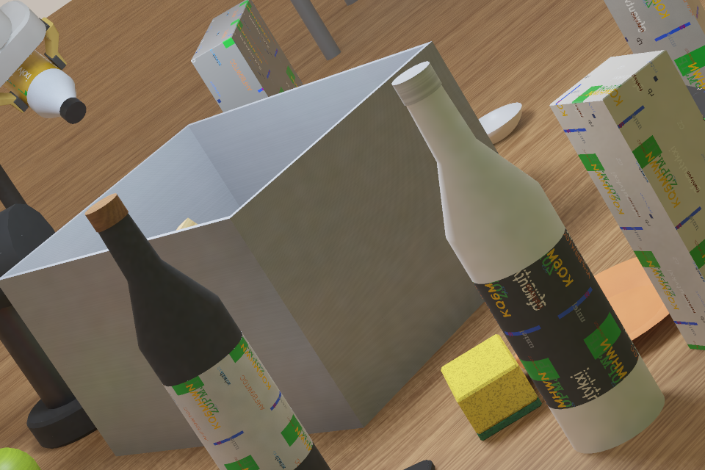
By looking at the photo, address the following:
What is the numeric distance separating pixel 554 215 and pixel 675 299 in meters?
0.14

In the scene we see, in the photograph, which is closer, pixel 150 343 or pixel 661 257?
pixel 661 257

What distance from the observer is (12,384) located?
246.9 cm

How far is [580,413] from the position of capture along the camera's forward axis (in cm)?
137.3

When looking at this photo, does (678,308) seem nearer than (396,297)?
Yes

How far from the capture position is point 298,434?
157.2cm

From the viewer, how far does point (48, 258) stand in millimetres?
1959

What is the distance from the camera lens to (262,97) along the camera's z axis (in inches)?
82.47

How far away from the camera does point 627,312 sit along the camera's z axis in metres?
1.57

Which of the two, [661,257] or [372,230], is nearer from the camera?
[661,257]

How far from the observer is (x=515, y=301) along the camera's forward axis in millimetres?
1347

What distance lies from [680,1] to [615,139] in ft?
1.61

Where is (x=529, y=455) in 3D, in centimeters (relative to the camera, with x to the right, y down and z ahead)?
(13.2, 16.4, 144.2)

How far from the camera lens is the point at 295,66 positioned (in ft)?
10.91

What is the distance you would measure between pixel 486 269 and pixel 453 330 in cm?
41.9

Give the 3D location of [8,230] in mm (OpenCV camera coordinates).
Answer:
(-364, -5, 2049)

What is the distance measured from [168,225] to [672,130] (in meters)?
0.82
